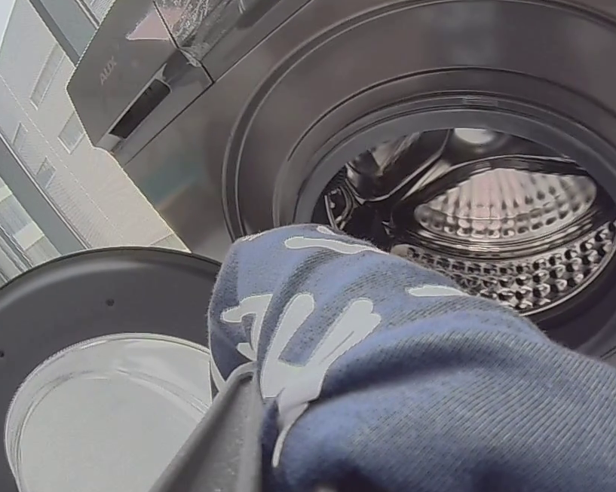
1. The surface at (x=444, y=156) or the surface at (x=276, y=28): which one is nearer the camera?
The surface at (x=276, y=28)
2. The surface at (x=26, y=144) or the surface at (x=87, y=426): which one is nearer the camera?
The surface at (x=87, y=426)
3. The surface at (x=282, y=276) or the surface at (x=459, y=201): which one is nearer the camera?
The surface at (x=282, y=276)
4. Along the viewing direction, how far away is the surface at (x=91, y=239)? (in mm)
Roughly 2392 mm
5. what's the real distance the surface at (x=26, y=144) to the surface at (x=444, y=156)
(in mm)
Roughly 2489 mm
